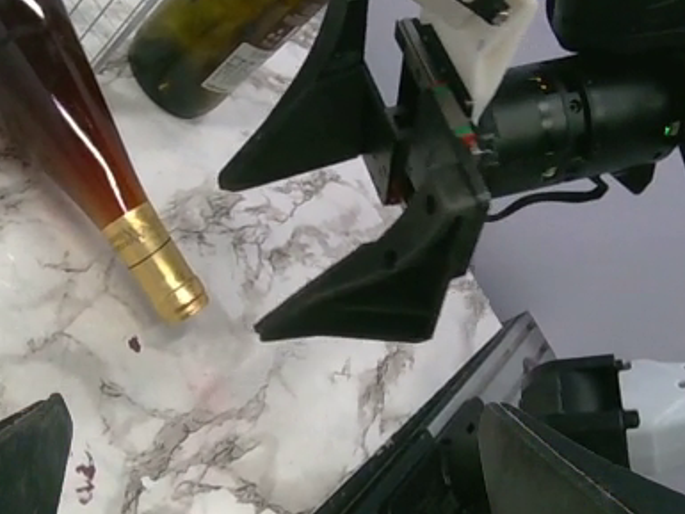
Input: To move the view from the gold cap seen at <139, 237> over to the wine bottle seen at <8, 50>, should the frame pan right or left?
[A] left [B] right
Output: A
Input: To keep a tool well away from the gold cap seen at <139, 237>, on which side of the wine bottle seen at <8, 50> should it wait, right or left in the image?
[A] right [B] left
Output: B
